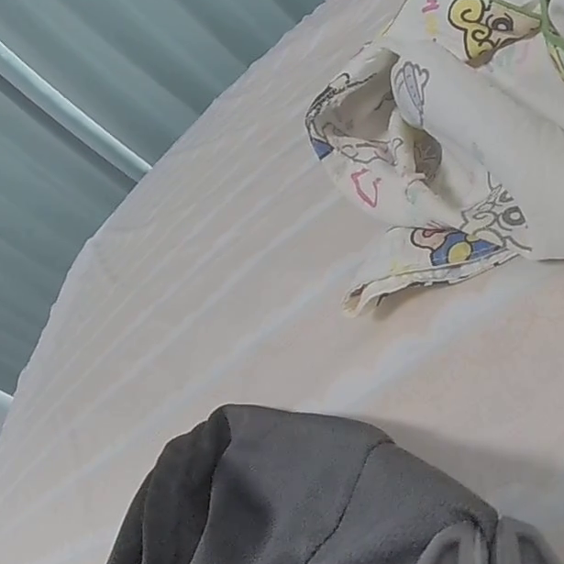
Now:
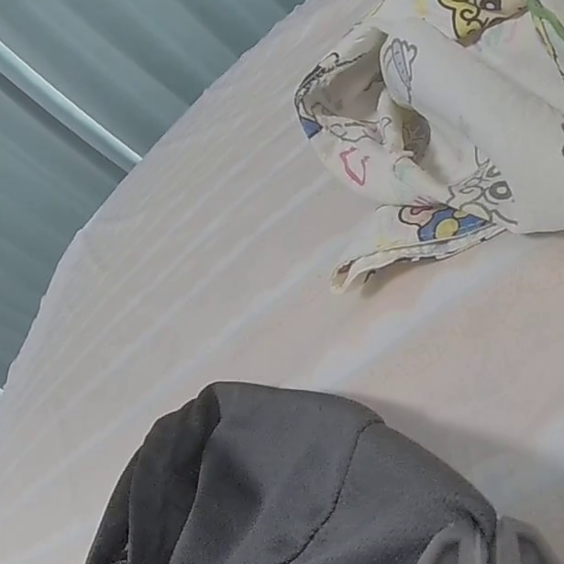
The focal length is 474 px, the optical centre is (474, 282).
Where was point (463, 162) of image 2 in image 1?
[476, 185]
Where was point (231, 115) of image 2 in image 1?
[240, 126]
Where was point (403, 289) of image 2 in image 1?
[416, 313]
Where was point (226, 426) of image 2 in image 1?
[237, 448]
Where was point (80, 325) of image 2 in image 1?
[90, 335]
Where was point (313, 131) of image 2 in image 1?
[324, 152]
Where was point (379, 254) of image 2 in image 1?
[391, 278]
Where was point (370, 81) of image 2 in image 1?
[381, 100]
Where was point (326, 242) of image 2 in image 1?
[338, 262]
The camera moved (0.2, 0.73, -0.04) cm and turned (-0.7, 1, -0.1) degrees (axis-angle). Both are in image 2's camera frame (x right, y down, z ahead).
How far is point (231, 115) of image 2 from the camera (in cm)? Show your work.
Match in image 1: (240, 126)
Lens distortion: too large to triangulate
Depth ≈ 59.7 cm
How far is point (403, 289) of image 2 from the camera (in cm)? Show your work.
Match in image 1: (416, 313)
Lens distortion: small
With the camera's turn undone = (416, 313) rotated by (0.7, -1, 0.1) degrees = (408, 307)
Parallax in y = 307 - 289 = 18 px
Pixels from centre = 307 - 282 = 25 px
Depth = (focal length · move down - pixels from centre · move ahead) / parallax = (474 · 0.73 - 25 · (-0.04)) / 18 = (346.02 - (-1)) / 18 = 347.02 / 18 = 19.3 cm
